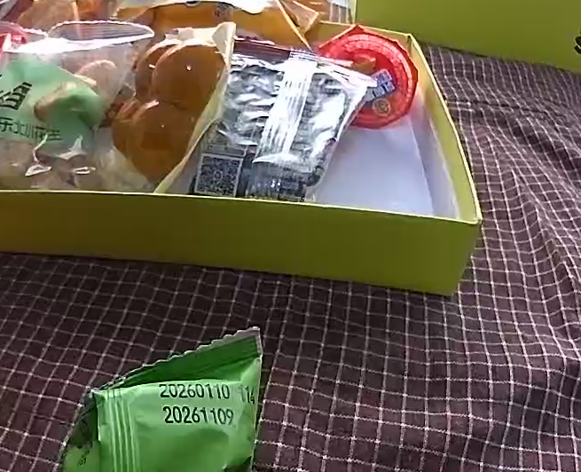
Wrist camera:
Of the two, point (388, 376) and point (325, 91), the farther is point (325, 91).
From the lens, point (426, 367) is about 15.9 centimeters away.
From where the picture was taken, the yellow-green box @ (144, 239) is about 17.3 centimeters away.
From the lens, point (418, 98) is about 25.1 centimeters away.
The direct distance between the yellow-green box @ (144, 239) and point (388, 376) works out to 8.8 centimeters.
